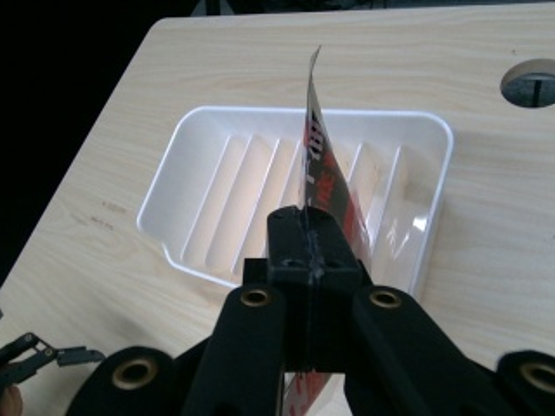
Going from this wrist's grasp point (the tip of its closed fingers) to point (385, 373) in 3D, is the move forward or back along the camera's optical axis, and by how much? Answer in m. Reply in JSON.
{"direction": "back", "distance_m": 0.055}

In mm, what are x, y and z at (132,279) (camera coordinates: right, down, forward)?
(-166, 82, 423)

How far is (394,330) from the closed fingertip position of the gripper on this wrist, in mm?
54

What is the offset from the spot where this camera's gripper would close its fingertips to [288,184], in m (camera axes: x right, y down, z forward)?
(0.005, -0.026, 0.195)

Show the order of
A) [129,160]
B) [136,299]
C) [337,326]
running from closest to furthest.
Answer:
[337,326]
[136,299]
[129,160]

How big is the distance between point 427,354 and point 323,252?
0.03 metres

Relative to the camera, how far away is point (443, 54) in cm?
36.4

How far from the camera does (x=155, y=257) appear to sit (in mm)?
421

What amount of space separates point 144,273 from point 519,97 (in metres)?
0.40

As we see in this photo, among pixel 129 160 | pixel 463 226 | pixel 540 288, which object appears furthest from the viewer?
pixel 129 160

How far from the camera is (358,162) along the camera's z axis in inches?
11.50

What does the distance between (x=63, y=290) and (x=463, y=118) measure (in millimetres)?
490

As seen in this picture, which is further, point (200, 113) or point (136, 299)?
point (136, 299)

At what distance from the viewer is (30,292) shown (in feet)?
1.61

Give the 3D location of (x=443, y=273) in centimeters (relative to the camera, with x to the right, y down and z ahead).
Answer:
(12.6, 5.0, 29.3)

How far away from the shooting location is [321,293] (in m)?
0.08

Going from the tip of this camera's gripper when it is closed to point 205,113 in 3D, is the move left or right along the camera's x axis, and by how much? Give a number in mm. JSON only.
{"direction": "left", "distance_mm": 70}

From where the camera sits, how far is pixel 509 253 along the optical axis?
0.28 metres

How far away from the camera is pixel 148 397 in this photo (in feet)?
0.16

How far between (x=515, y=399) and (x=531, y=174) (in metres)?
0.29

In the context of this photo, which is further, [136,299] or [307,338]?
[136,299]

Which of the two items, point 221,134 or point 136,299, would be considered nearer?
point 221,134

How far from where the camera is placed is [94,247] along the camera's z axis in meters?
0.47

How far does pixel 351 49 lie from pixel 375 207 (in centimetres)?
20.0

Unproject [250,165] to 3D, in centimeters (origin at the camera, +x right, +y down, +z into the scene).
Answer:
(-2.4, -3.8, 33.4)

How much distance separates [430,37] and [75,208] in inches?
19.25

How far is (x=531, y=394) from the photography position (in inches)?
2.08
